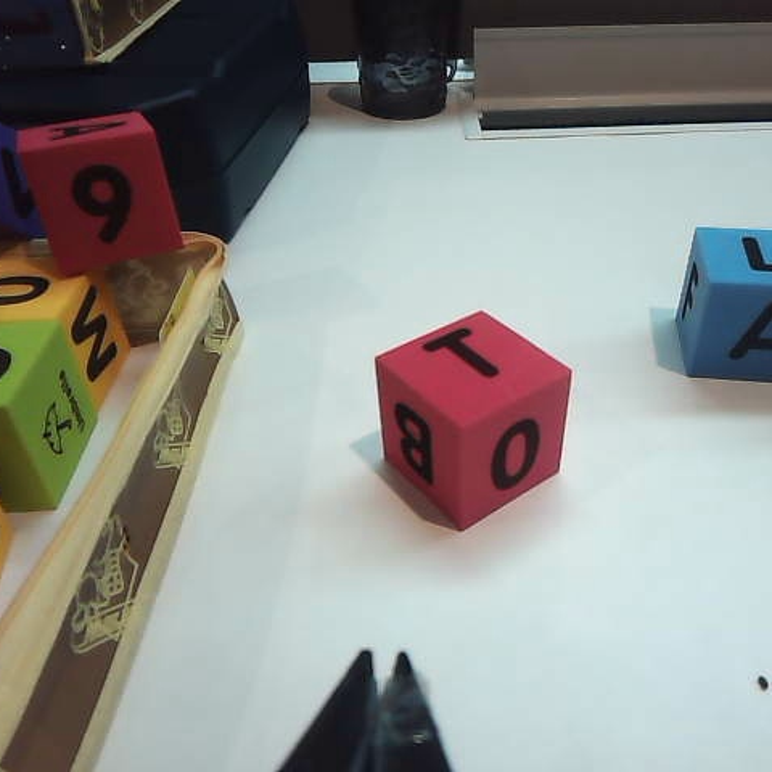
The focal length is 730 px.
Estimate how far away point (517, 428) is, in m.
0.253
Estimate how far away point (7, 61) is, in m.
0.408
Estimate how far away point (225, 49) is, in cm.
44.5
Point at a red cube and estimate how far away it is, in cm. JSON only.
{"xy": [473, 398], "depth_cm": 24.5}
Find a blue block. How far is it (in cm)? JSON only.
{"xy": [755, 304], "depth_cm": 30.3}
